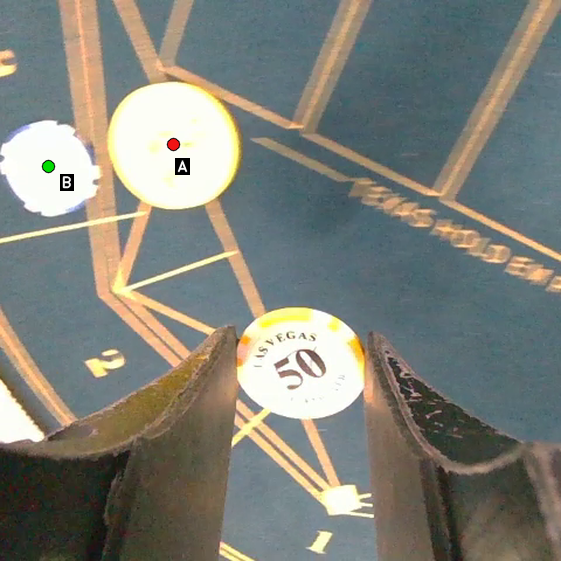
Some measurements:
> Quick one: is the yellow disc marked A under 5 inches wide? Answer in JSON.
{"estimate": true}
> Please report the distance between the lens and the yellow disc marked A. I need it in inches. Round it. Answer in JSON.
{"estimate_in": 8}
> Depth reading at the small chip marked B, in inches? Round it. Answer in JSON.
{"estimate_in": 9}
